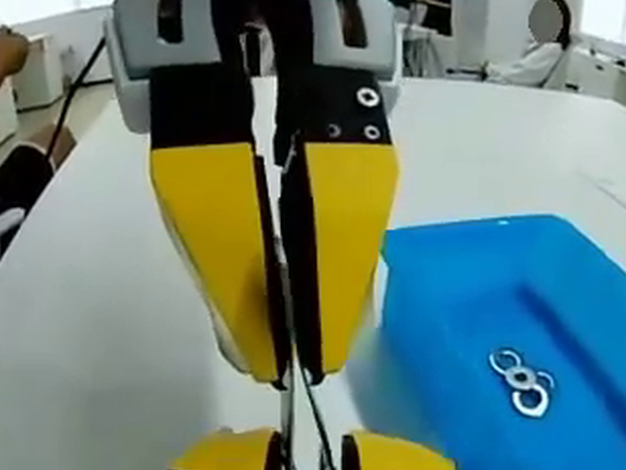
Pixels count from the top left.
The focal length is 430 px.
Find which of the spot at (226, 232) and the spot at (405, 98) lies farther from the camera. Answer in a sentence.

Ranking the spot at (226, 232) and the spot at (405, 98) by depth, the farther comes out as the spot at (405, 98).

Estimate how far from the lens the spot at (295, 129) is. Answer in a sentence.

From the look of it, the spot at (295, 129) is 9.3 centimetres from the camera.

Quick sanity check: the spot at (141, 251) more than 60 centimetres out from the camera? Write 1 for yes and 0 for no.

0

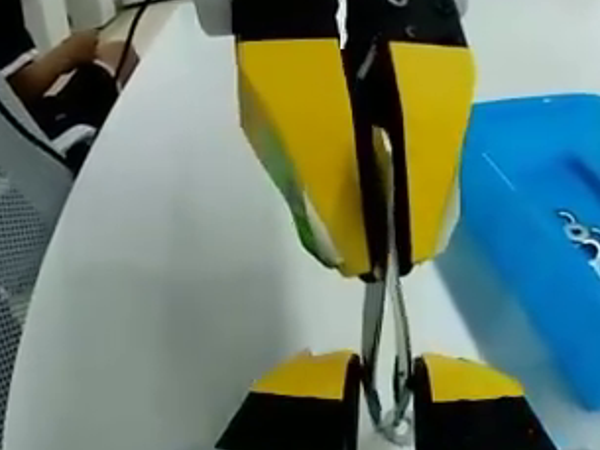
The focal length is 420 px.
Find which of the spot at (477, 226) and the spot at (126, 138) lies farther from the camera. Answer in a sentence.

Ranking the spot at (477, 226) and the spot at (126, 138) by depth, the farther comes out as the spot at (126, 138).

Estimate how far from the lens the spot at (61, 107) is. Answer in a sentence.

From the look of it, the spot at (61, 107) is 73.2 centimetres from the camera.

Quick sanity check: the spot at (331, 281) more than 30 centimetres out from the camera? Write 1 for yes and 0 for no.

0

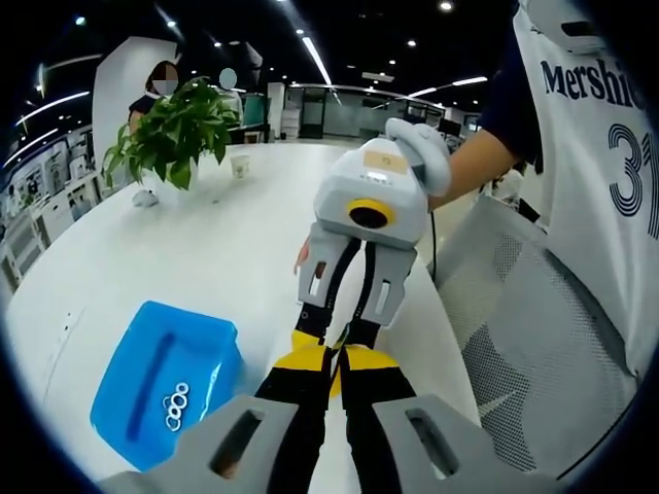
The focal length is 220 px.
Find which of the spot at (464, 318) and the potted plant at (170, 135) lies farther from the camera. Answer in a sentence.

Ranking the spot at (464, 318) and the potted plant at (170, 135) by depth, the farther comes out as the potted plant at (170, 135).

Estimate how far from the lens the spot at (259, 380) is. Answer in a sentence.

From the look of it, the spot at (259, 380) is 17.5 centimetres from the camera.

Quick sanity check: the spot at (426, 298) more than 60 centimetres out from the camera? Write 1 for yes and 0 for no.

0

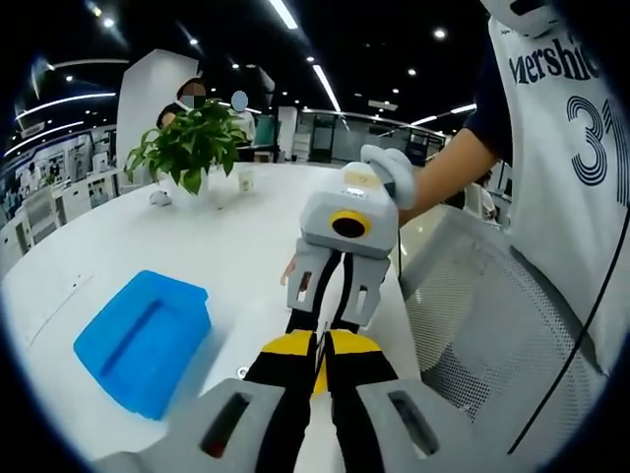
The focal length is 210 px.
Find which of the spot at (316, 140) and the potted plant at (187, 149) lies farther from the camera. Answer in a sentence.

Ranking the spot at (316, 140) and the potted plant at (187, 149) by depth, the farther comes out as the spot at (316, 140).

Estimate how far from the lens the spot at (248, 218) is. Answer in a sentence.

From the look of it, the spot at (248, 218) is 53.6 centimetres from the camera.

Quick sanity check: the spot at (324, 273) more than 10 centimetres out from the camera? Write 1 for yes and 0 for no.

1

